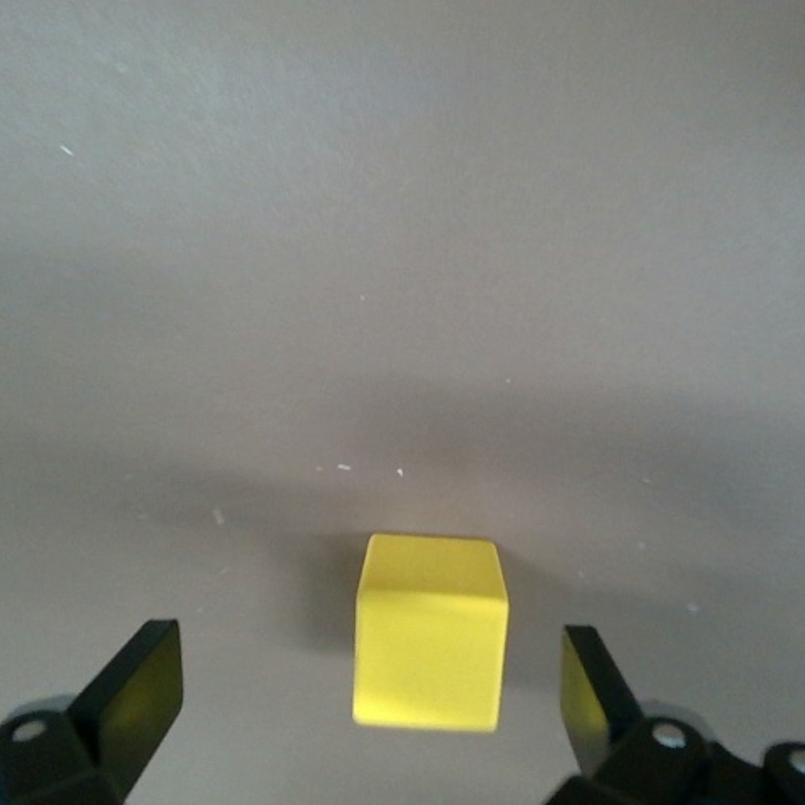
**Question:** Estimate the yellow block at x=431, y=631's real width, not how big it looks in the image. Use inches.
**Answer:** ~1.9 inches

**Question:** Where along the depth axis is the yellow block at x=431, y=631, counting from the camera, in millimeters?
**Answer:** ~208 millimeters

